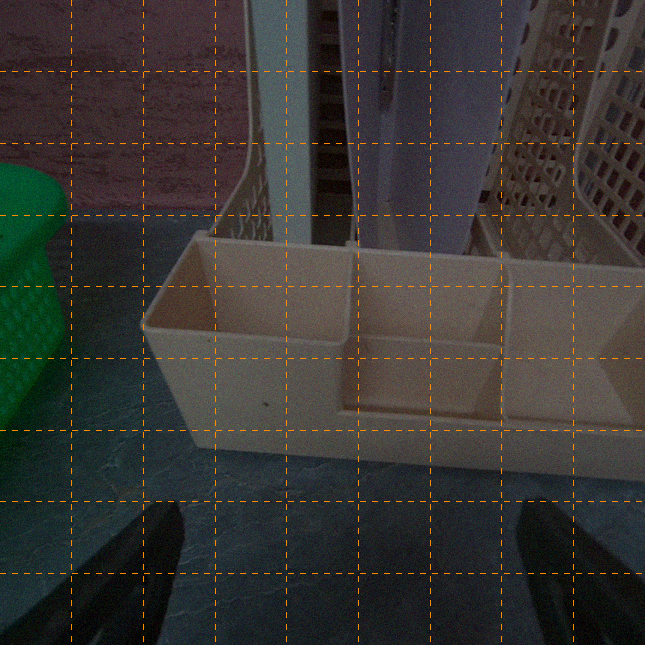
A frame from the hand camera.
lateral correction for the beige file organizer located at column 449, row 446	53 mm to the right
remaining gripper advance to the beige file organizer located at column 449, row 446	77 mm
